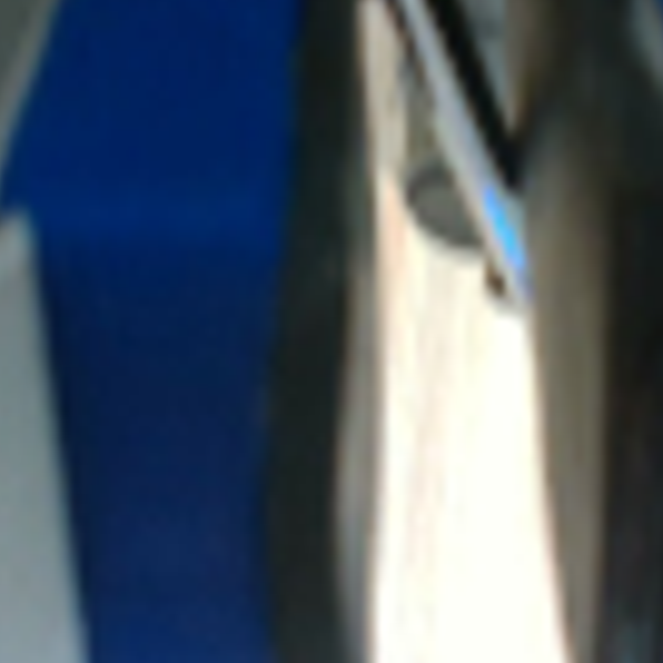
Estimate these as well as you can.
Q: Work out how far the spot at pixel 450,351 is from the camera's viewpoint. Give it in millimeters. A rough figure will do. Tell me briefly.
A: The camera is 378mm from the spot at pixel 450,351.
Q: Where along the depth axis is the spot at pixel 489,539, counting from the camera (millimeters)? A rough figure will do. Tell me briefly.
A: 411mm from the camera.
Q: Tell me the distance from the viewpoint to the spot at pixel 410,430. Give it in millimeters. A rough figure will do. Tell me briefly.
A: Depth: 347mm.
